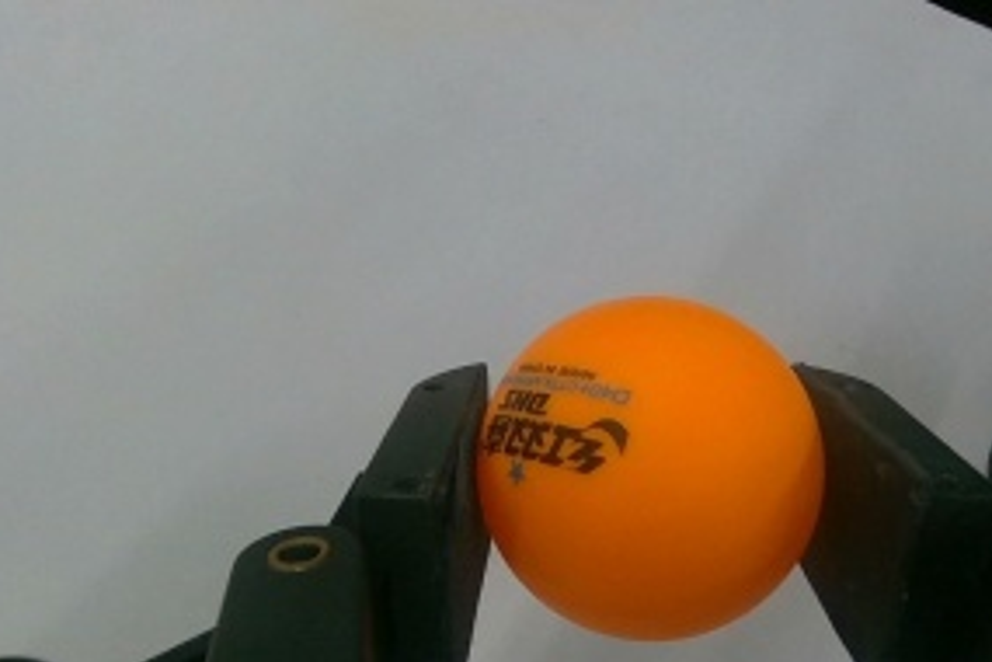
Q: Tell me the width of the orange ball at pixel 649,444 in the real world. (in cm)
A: about 3.4 cm
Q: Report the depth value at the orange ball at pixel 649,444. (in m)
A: about 0.069 m
